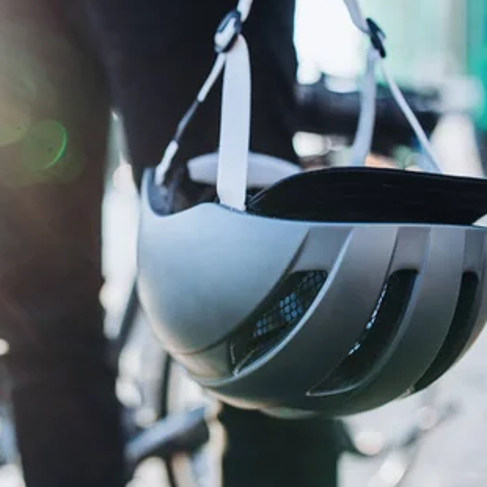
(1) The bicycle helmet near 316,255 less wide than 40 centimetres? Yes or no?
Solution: Yes.
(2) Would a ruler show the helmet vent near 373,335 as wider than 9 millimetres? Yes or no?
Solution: Yes.
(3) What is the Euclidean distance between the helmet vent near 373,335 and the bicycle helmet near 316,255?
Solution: My estimate is 8.7 centimetres.
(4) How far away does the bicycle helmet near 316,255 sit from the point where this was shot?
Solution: The bicycle helmet near 316,255 sits about 89.0 centimetres away.
